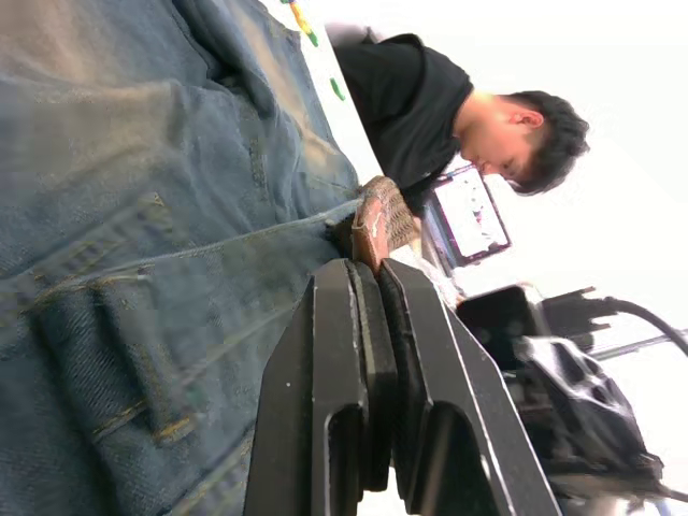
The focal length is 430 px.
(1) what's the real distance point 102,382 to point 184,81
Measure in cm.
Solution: Around 19.7 cm
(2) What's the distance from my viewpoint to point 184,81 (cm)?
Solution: Around 25.8 cm
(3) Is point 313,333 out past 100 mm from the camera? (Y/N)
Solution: N
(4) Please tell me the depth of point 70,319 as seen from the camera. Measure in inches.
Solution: Around 5.1 in
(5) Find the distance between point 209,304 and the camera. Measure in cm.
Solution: Around 18.6 cm
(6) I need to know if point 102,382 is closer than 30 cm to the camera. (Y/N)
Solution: Y
